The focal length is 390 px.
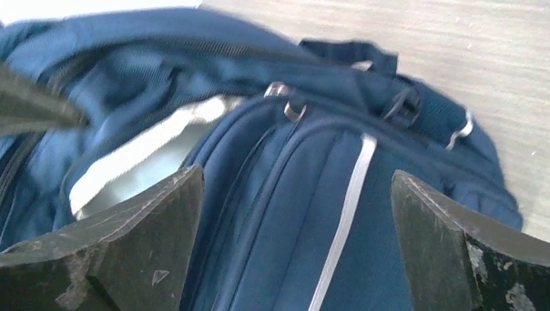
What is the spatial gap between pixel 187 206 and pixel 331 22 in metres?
0.580

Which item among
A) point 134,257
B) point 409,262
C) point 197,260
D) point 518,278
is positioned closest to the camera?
point 518,278

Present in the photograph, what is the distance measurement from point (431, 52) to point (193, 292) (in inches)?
19.10

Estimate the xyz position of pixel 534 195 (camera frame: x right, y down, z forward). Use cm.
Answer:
(29.5, 4.5, 42.9)

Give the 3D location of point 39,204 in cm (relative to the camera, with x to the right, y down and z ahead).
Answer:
(-12.4, 2.5, 21.9)

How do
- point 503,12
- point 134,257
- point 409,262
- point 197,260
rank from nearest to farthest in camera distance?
point 134,257
point 409,262
point 197,260
point 503,12

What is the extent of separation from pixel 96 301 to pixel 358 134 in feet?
0.562

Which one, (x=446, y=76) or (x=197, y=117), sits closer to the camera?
(x=197, y=117)

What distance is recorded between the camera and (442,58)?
1.739 ft

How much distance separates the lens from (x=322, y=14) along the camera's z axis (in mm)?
659

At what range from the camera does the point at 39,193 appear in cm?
21.6

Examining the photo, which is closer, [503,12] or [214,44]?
[214,44]

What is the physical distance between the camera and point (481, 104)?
1.594 ft

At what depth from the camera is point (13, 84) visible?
0.590 ft

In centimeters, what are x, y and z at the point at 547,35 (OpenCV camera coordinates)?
(34.9, -15.3, 46.8)

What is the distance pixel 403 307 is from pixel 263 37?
0.588ft

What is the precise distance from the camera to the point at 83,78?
0.188 meters

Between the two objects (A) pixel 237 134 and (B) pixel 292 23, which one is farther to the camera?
(B) pixel 292 23

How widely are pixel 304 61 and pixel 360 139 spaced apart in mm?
59

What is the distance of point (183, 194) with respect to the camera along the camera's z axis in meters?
0.127

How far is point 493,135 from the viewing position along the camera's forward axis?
1.535ft

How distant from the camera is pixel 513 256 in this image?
2.55 inches

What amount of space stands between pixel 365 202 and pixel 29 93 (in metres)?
0.173
